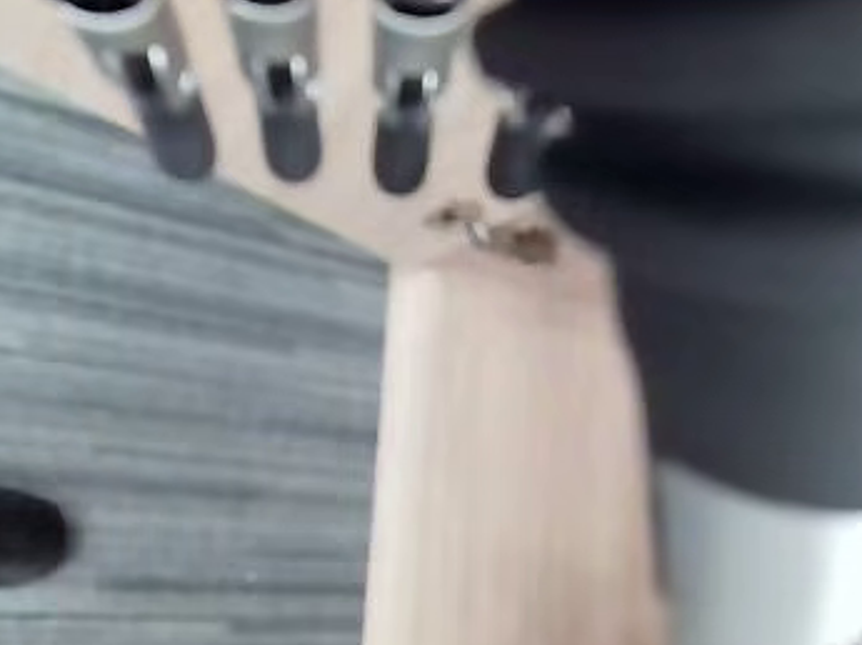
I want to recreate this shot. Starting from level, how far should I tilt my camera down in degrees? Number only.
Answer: 59
